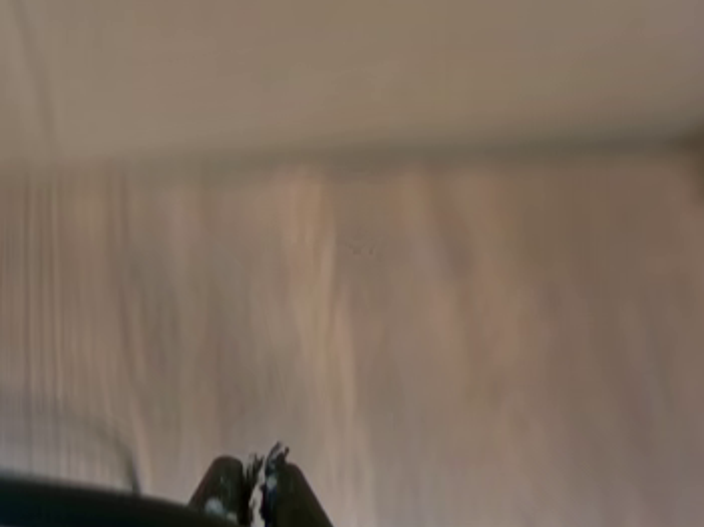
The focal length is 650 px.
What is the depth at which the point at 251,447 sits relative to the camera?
50.1 cm

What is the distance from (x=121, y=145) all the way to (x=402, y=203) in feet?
0.871

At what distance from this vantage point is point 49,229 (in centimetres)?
52.0

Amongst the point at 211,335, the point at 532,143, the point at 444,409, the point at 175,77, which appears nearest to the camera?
the point at 175,77

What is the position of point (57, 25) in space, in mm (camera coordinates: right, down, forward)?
(-170, -138, 357)

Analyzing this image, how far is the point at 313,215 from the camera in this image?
595mm

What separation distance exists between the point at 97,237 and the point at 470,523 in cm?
38.2

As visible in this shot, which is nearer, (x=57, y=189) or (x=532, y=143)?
(x=57, y=189)

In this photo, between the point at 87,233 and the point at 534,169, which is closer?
the point at 87,233

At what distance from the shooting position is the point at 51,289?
501 mm

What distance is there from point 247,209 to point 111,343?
16.9 cm

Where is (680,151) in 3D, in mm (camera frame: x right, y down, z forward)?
(328, -113, 704)

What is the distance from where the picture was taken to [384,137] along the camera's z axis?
1.845 ft

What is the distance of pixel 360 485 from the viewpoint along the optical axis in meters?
0.515

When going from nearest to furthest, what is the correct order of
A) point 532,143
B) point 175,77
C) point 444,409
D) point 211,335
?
point 175,77 < point 211,335 < point 444,409 < point 532,143

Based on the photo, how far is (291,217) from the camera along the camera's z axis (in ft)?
1.928

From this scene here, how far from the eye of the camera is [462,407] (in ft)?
1.854

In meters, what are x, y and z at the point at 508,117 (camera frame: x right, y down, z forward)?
(0.130, -0.124, 0.575)

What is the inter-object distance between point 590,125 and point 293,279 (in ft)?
0.997

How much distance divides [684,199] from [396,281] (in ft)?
1.073

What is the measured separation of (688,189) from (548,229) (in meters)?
0.161

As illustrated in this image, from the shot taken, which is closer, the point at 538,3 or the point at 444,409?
the point at 538,3

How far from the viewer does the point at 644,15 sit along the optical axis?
1.563 ft
